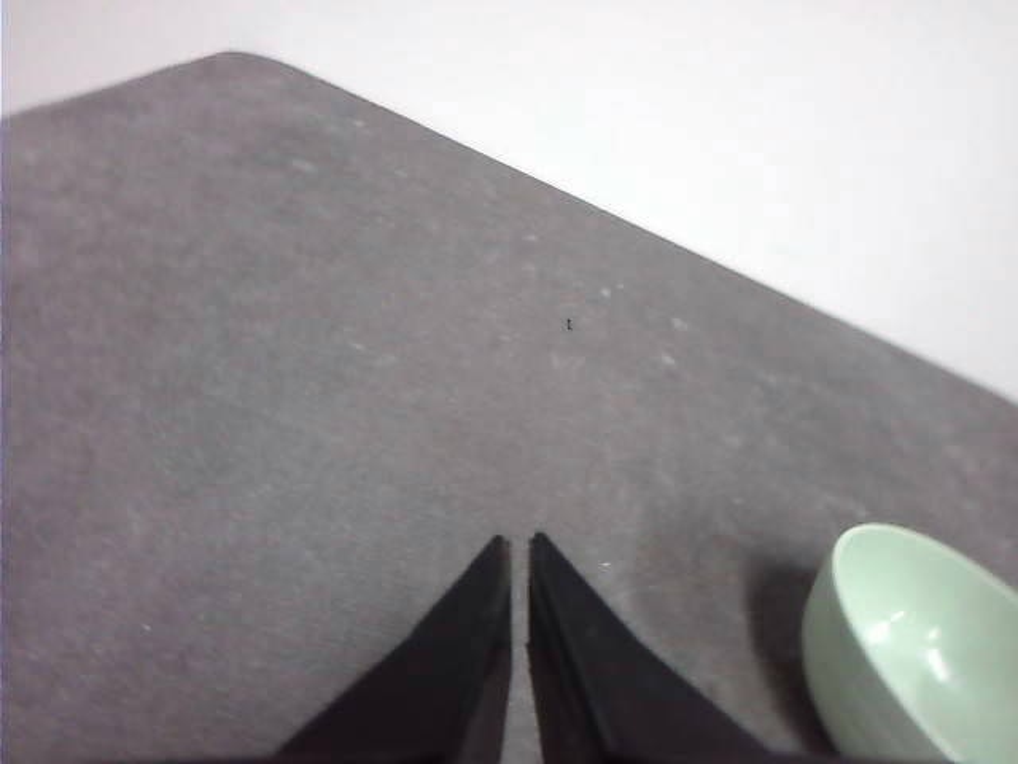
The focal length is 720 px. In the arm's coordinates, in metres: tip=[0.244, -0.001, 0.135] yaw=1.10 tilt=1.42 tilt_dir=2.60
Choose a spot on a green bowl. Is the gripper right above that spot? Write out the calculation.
Green bowl: at (916, 645)
Spot straight below the gripper: below the picture
Error right in the picture ≈ 0.237 m
Error up in the picture ≈ 0.135 m
Picture right, in the arm's axes = (cos(yaw), sin(yaw)) = (cos(1.10), sin(1.10)) = (0.454, 0.891)
Picture up, in the arm's axes = (-sin(yaw), cos(yaw)) = (-0.891, 0.454)
Move = error right × picture right + error up × picture up = 0.237 × (0.454, 0.891) + 0.135 × (-0.891, 0.454) = (-0.013, 0.272) m
New position = tip + move = (0.244, -0.001) + (-0.013, 0.272) = (0.231, 0.271) m
Distance to move = √((-0.013)² + 0.272²) = 0.272 m
Lined up (within 0.02 m)? 0.272 ≥ 0.02, so no
